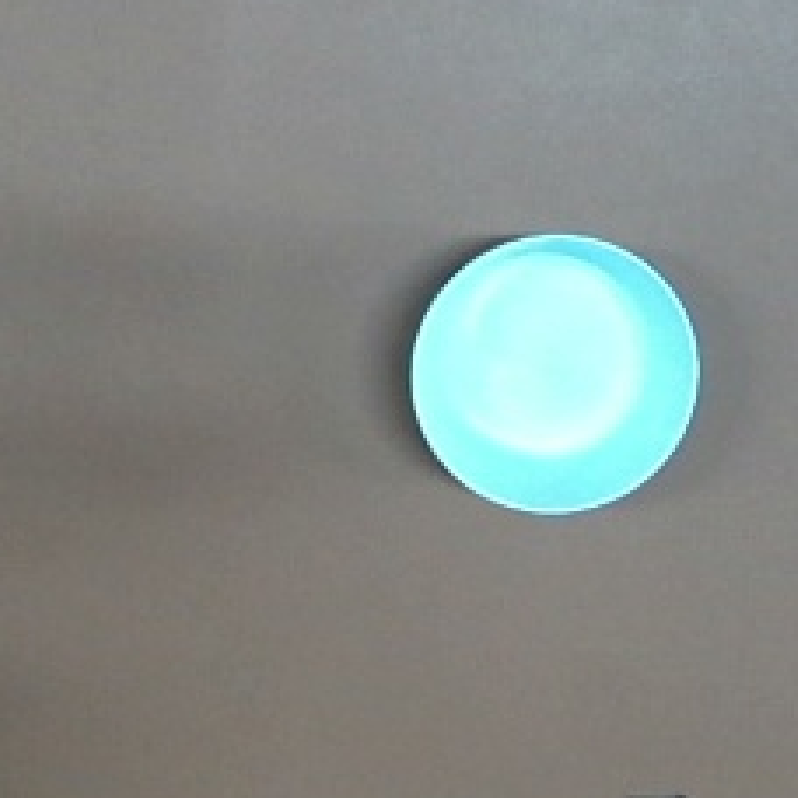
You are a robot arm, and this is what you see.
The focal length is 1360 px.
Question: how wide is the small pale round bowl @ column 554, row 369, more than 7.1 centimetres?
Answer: yes

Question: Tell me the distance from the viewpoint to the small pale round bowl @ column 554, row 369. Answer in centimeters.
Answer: roughly 60 centimetres

